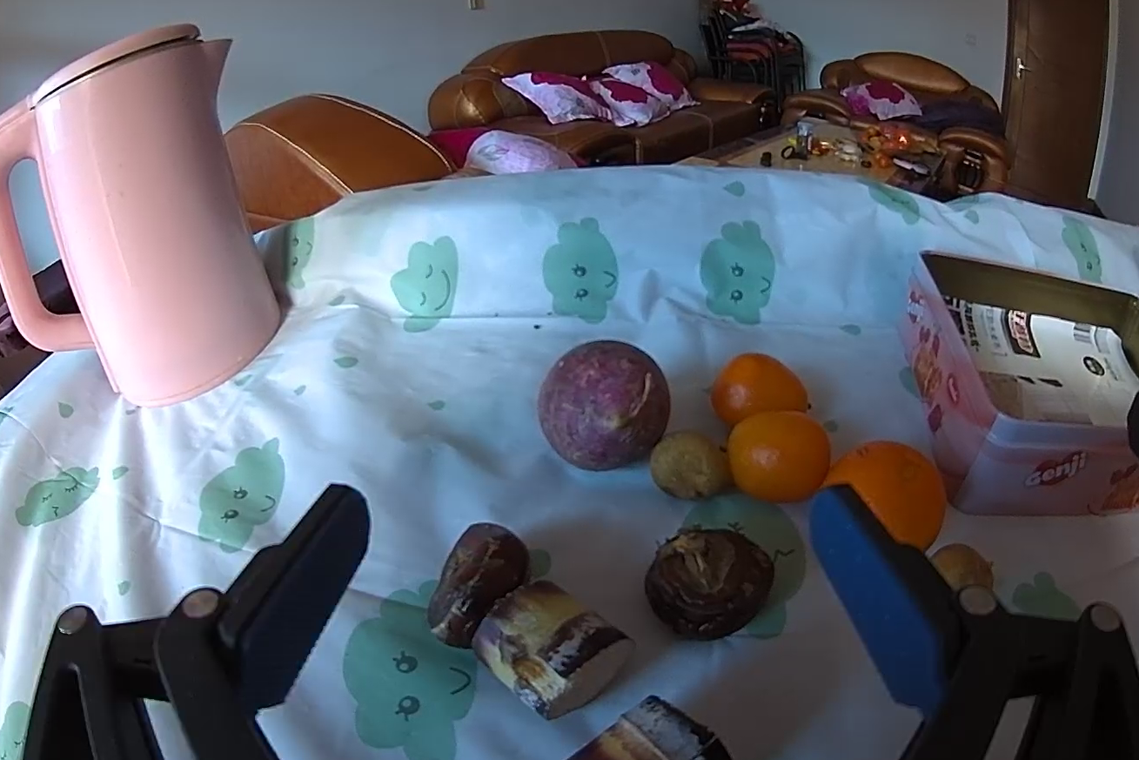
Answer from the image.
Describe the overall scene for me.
A gripper with two dark jaws with blue pads faces a table covered by a white cloth with green smiling cartoon prints. Various fruits and chunks of what looks like sugarcane lie on the cloth, with a pink kettle on the left and an open pink container on the right. Behind the table is a living room with brown sofas, patterned cushions and a cluttered low table.

Please identify which of the round purple passion fruit at (603, 404) and the pink electric kettle at (142, 221) is nearest the camera. Answer in JSON.
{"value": "round purple passion fruit"}

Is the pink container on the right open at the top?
Yes, its top is open and you can see inside it.

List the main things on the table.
A pink kettle, a round purple fruit, three orange fruits, two small tan round fruits, a dark brown oval item, a dark brown round item that looks like a water chestnut, two cut pieces that look like sugarcane, and an open pink container.

